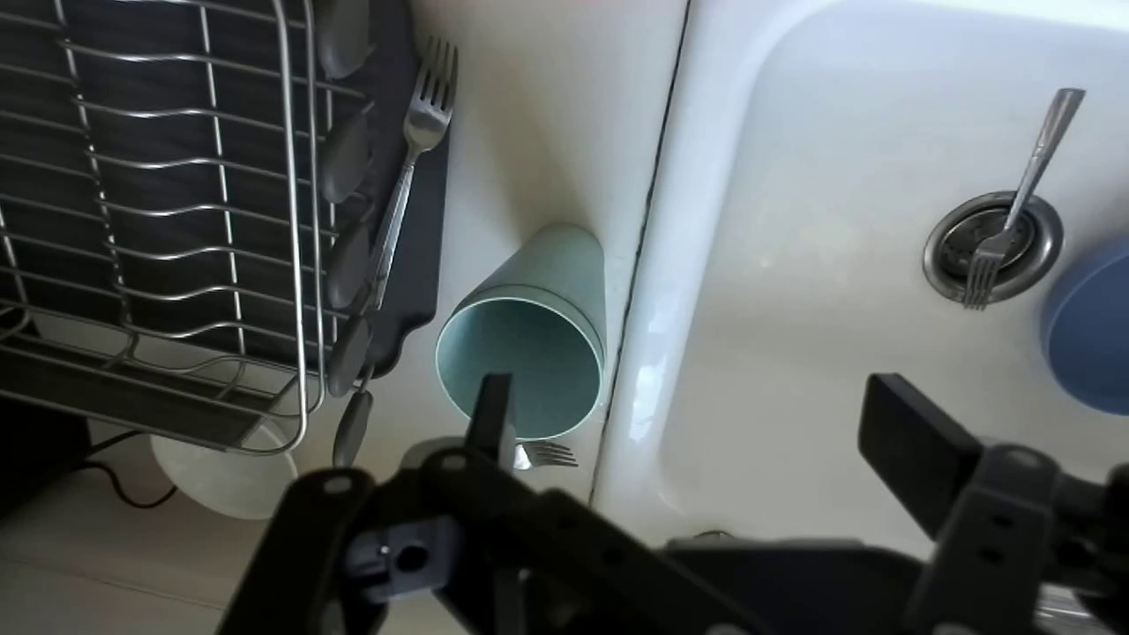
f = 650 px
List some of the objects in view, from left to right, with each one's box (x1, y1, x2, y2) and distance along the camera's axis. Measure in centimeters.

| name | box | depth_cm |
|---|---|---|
| metal dish rack | [0, 0, 372, 454] | 44.7 |
| black drying mat | [0, 0, 447, 374] | 42.1 |
| white bowl | [151, 422, 298, 520] | 60.4 |
| silver fork | [365, 37, 459, 310] | 40.6 |
| green cup | [436, 224, 606, 441] | 41.6 |
| silver fork | [514, 441, 579, 471] | 55.4 |
| white sink | [594, 0, 1129, 555] | 58.6 |
| metal sink drain | [923, 190, 1063, 303] | 62.3 |
| silver fork | [963, 88, 1085, 310] | 62.3 |
| blue bowl | [1041, 239, 1129, 415] | 59.1 |

